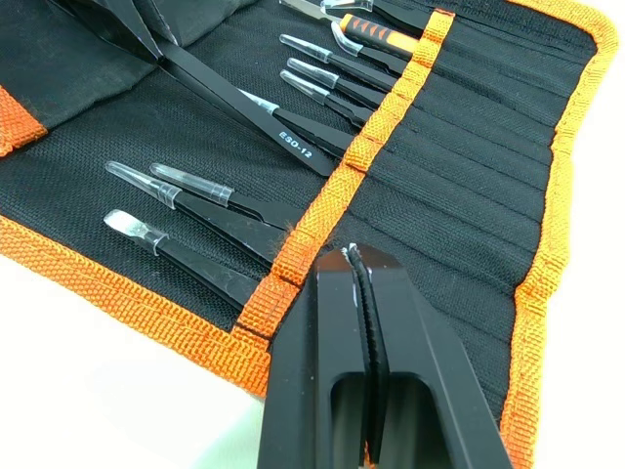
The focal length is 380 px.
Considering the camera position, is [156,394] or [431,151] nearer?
[156,394]

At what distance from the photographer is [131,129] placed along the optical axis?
0.127 meters

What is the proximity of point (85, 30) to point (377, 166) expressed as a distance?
0.378 feet

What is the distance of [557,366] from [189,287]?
98mm

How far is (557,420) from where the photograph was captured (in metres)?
0.092

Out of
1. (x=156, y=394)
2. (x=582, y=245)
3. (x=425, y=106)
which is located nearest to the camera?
(x=156, y=394)

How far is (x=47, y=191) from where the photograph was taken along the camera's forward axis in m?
0.109

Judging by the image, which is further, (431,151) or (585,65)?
(585,65)

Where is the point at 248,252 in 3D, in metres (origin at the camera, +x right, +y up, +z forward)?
(-0.018, -0.006, 0.107)

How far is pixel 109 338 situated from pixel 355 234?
0.231 feet

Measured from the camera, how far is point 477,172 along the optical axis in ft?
0.437

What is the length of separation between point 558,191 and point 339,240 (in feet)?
0.265

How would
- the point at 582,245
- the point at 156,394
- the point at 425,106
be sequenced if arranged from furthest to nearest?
the point at 425,106
the point at 582,245
the point at 156,394

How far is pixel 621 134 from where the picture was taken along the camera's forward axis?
150mm

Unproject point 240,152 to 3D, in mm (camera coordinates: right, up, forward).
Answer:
(-24, 26, 127)

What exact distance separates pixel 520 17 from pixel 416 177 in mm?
117

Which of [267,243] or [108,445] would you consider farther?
[267,243]

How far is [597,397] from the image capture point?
96 millimetres

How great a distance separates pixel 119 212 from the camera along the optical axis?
11.0 cm

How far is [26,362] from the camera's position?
0.288 feet

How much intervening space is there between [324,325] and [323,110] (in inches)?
4.16

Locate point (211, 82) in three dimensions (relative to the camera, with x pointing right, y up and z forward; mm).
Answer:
(-35, 52, 134)

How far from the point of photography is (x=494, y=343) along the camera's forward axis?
10.1cm
